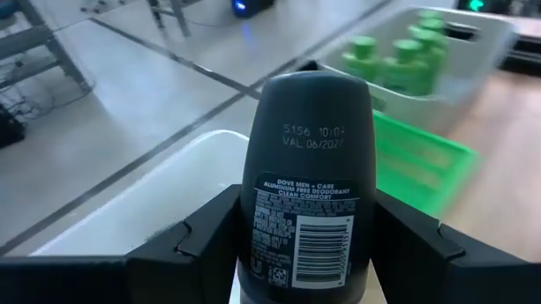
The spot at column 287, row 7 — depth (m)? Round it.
3.31 meters.
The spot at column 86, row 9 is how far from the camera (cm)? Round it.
402 centimeters.
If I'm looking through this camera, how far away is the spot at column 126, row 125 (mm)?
2047 millimeters.
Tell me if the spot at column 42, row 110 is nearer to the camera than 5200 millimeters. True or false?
True.
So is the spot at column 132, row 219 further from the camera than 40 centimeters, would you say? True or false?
False.
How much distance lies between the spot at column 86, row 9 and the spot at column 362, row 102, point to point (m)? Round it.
5.12 meters.
